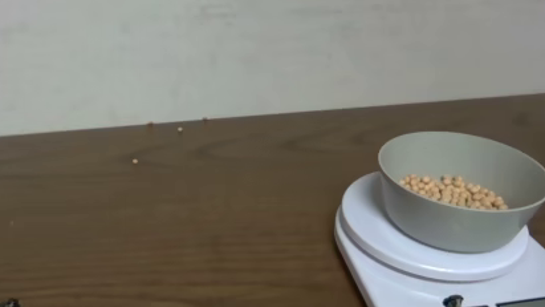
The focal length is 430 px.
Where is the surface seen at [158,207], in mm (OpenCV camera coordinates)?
(-115, 55, 424)

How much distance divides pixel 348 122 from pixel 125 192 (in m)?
0.322

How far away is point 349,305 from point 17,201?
34.7cm

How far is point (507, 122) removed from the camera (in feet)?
2.037

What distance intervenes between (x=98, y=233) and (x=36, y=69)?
0.920ft

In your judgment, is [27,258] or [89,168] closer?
[27,258]

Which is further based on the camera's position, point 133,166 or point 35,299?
point 133,166

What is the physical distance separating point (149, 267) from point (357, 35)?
431 mm

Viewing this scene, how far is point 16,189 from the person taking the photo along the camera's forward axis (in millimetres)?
449

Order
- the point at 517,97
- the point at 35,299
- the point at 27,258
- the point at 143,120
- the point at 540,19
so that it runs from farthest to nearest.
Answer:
the point at 517,97 > the point at 540,19 > the point at 143,120 > the point at 27,258 > the point at 35,299

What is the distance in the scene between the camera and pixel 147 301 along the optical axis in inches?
12.33

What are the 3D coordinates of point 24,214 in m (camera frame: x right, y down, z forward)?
(-0.247, 0.060, 0.407)

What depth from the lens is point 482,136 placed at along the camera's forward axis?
1.917 ft

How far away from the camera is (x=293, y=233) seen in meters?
0.391

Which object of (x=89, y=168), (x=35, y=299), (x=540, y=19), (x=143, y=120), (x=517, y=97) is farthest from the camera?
(x=517, y=97)

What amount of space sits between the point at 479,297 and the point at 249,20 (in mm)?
423

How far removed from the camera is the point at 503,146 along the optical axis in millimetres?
362

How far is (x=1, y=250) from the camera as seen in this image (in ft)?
1.179

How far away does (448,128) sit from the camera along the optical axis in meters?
0.605

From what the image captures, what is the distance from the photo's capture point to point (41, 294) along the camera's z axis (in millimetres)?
315

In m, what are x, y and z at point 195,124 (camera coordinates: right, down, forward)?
(-0.110, -0.041, 0.608)

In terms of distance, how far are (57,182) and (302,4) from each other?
1.240 feet
